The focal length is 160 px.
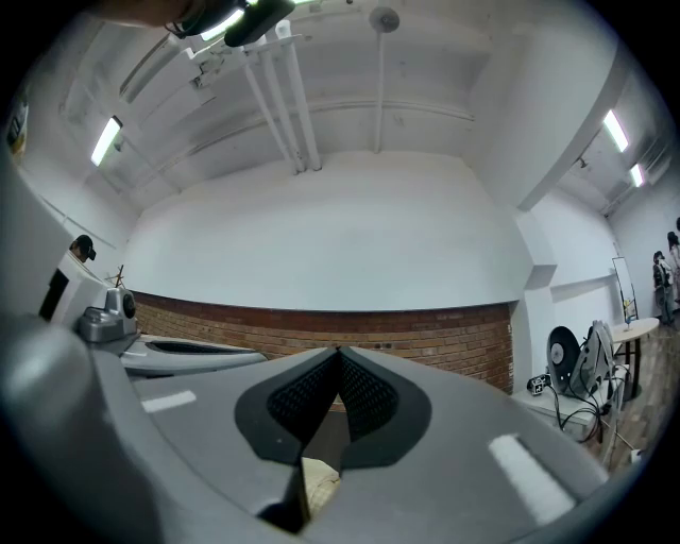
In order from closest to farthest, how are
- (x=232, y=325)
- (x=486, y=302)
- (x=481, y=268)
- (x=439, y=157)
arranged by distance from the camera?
(x=486, y=302) < (x=481, y=268) < (x=232, y=325) < (x=439, y=157)

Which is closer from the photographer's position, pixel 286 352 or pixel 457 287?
pixel 457 287

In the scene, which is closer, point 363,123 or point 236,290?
point 236,290

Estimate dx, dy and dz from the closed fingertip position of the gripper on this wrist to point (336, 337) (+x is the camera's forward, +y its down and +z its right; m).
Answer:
(0.943, 0.418, -0.007)

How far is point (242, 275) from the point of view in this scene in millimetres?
1141

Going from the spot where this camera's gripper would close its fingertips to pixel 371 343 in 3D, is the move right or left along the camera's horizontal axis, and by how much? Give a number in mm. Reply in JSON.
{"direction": "right", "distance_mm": 229}

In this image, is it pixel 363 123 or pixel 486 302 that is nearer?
pixel 486 302

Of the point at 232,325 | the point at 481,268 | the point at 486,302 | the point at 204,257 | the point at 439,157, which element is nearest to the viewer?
the point at 486,302

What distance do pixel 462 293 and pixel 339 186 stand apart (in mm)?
1307

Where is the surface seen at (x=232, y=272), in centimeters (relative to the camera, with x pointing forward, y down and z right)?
(116.3, 3.1, -85.8)

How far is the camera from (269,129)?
1.285 metres

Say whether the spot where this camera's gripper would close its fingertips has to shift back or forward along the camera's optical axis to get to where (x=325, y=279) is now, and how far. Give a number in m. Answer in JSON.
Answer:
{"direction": "forward", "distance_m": 0.954}

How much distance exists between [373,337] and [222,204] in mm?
1976

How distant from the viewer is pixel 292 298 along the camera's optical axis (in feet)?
3.413

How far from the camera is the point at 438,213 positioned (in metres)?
1.157

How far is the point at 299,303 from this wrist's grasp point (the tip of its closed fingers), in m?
0.966

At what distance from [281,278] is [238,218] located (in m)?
0.832

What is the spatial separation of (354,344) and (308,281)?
1.743 ft

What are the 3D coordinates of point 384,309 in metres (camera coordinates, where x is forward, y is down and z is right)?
(0.957, 0.254, 0.283)

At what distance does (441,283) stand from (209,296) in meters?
1.764

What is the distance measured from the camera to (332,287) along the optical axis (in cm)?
103.9

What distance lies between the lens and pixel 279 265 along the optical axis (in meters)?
1.136

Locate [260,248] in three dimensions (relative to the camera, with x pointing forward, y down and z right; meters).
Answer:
(1.210, -0.166, -0.620)

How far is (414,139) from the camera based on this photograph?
135.3 cm

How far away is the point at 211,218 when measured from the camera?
1.434 metres

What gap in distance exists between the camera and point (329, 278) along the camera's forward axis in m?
1.061

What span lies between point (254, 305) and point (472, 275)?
61.82 inches
